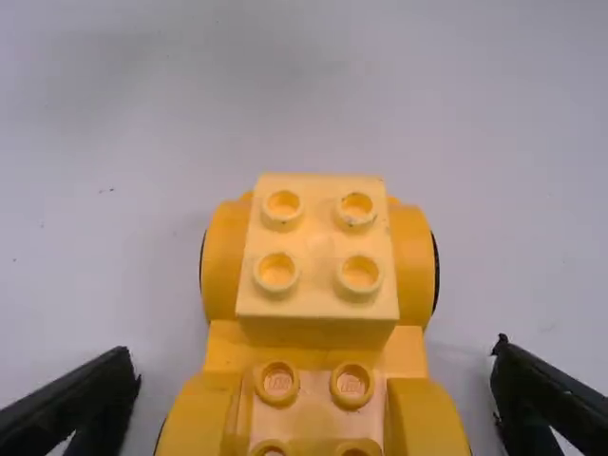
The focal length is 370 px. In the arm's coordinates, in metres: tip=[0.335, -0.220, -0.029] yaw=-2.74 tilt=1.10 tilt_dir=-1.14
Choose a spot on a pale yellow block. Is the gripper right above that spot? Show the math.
Pale yellow block: at (318, 275)
Spot straight below the gripper: (314, 366)
Offset right in the image ≈ 0.002 m
Offset up in the image ≈ 0.010 m
Image right, in the arm's axes = (cos(yaw), sin(yaw)) = (cos(-2.74), sin(-2.74)) = (-0.920, -0.391)
Image up, in the arm's axes = (-sin(yaw), cos(yaw)) = (0.391, -0.920)
Move = offset right * image right + offset up * image up = 0.002 * (-0.920, -0.391) + 0.010 * (0.391, -0.920) = (0.002, -0.010) m
New position = tip + move = (0.335, -0.220) + (0.002, -0.010) = (0.337, -0.230) m
Distance to move = sqrt(0.002^2 + (-0.010)^2) = 0.010 m
Lined up (within 0.02 m)? 0.010 < 0.02, so yes
